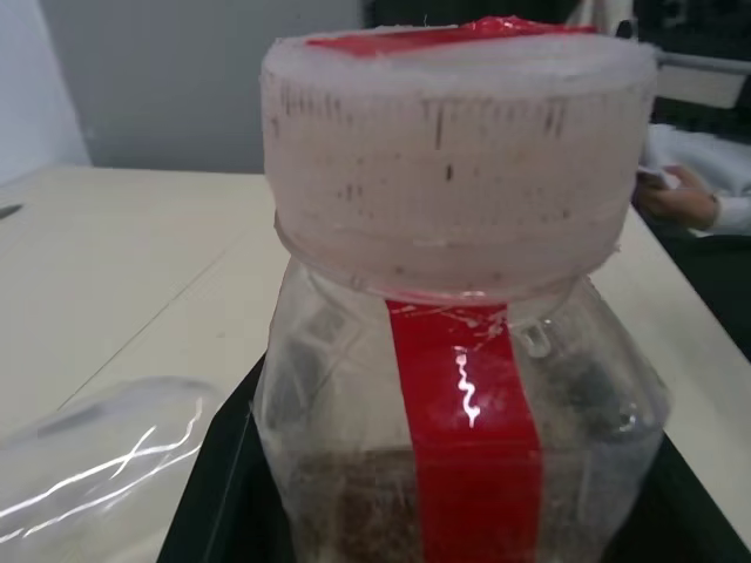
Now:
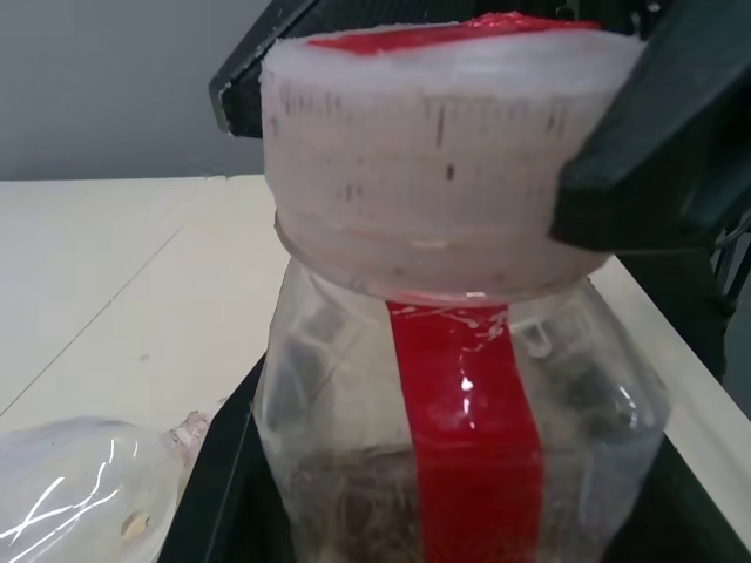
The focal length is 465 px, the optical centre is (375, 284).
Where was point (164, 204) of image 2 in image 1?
[241, 199]
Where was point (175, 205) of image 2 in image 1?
[251, 200]
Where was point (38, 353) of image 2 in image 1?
[127, 322]
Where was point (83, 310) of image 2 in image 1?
[167, 288]
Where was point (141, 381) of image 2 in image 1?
[215, 356]
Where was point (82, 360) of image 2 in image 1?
[165, 332]
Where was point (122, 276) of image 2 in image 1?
[202, 260]
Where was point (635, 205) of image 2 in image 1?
moved
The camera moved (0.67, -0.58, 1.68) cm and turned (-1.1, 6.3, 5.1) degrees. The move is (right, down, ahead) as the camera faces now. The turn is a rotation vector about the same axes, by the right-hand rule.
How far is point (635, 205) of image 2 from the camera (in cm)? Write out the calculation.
In image 1: it moved, so can't triangulate
Depth by eye ≈ 4.9 cm
